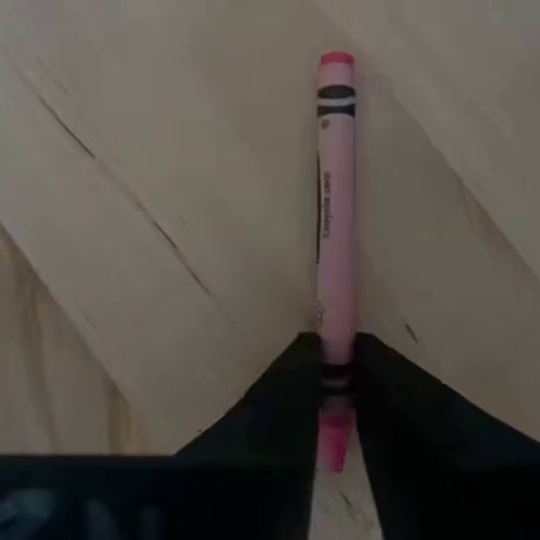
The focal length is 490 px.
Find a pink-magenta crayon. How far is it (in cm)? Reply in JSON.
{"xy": [335, 75], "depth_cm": 9.4}
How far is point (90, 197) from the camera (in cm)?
9.8
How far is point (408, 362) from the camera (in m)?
0.09
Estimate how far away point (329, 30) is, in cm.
9.8
